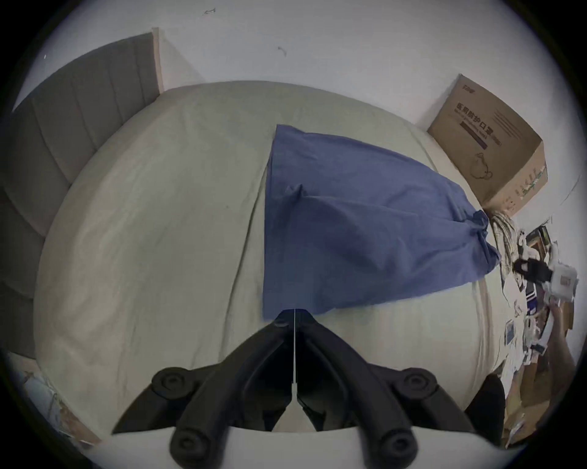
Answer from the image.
Q1. What's the distance to the surface at (172, 176) from the camera position? Measure in cm. A rough figure will do. Digits only.
A1. 23

Q2. What's the distance to the surface at (384, 338) from the camera position? Measure in cm. A rough figure will do. Digits only.
A2. 17

Q3. What's the distance to the surface at (252, 126) from the camera position? Measure in cm. A rough figure will do. Digits only.
A3. 33

Q4. What's the distance to the surface at (392, 219) from the camera position? Measure in cm. A rough figure will do. Digits only.
A4. 27

Q5. What's the distance to the surface at (289, 95) from the camera position? Measure in cm. A rough figure will do. Digits only.
A5. 49

Q6. What's the distance to the surface at (154, 234) from the camera position? Measure in cm. A rough figure will do. Digits only.
A6. 18

Q7. What is the depth value of the surface at (179, 308)? Measure in cm. A rough figure will do. Digits only.
A7. 15

Q8. Find the distance between the surface at (172, 176) and the surface at (384, 338). Measure in cm. A rough figure will do. Digits only.
A8. 40

